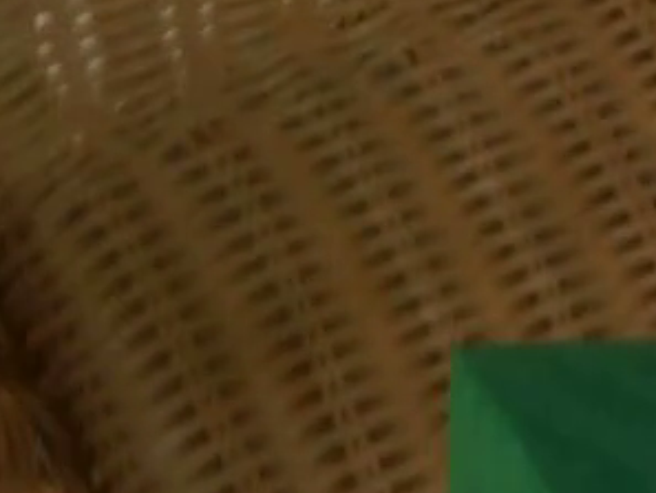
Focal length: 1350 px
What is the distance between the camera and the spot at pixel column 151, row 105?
approximately 26.2 centimeters
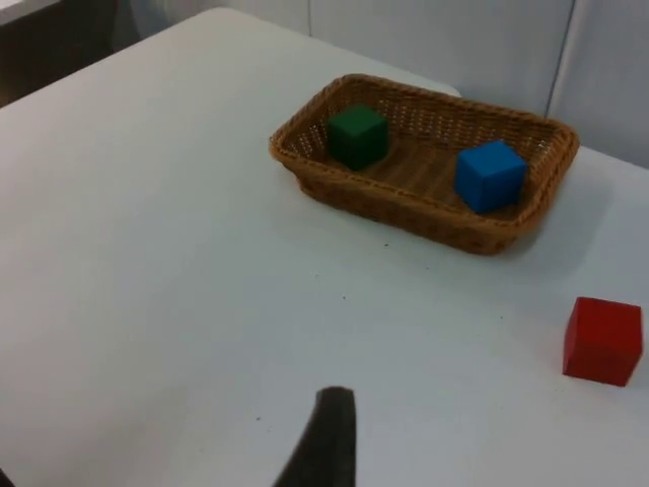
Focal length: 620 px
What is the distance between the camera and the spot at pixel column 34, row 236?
approximately 67.7 centimeters
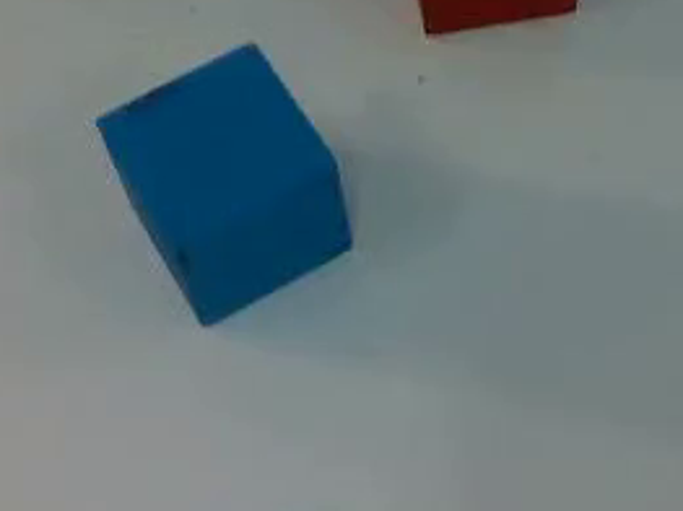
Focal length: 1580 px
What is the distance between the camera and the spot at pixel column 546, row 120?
approximately 47.7 centimeters
